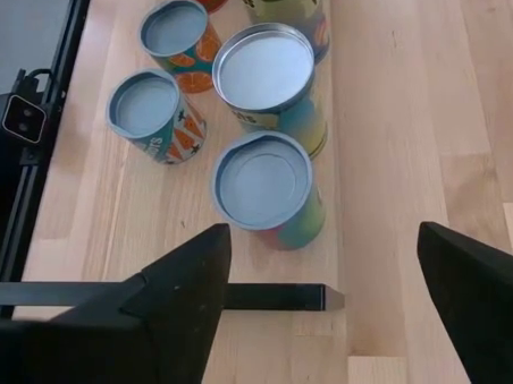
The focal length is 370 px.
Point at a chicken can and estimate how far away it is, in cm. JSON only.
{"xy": [267, 197], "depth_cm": 22.7}
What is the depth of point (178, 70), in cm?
32.5
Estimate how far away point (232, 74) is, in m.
0.24
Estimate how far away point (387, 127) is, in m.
0.36
